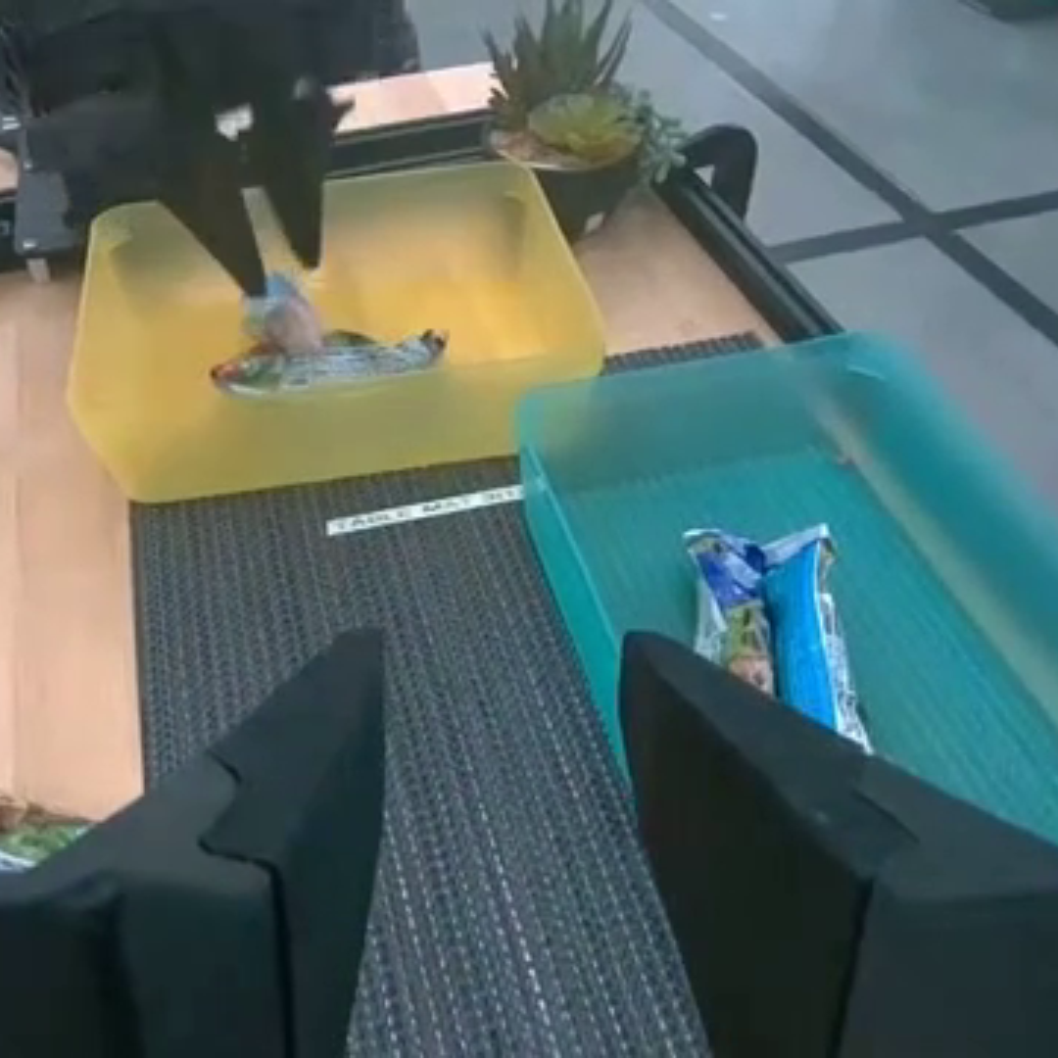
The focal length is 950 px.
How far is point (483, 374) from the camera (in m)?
0.444
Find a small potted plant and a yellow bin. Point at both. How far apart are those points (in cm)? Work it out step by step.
Small potted plant: pixel (580, 127), depth ≈ 57.9 cm
Yellow bin: pixel (448, 260), depth ≈ 60.0 cm
Difference across the image ≈ 11.0 cm
Depth difference = 60.0 − 57.9 = 2.1 cm
Distance = √(difference across the image² + depth difference²) = √(11.0² + 2.1²) = 11.2 cm
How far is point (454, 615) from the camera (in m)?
0.425
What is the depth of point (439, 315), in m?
0.579
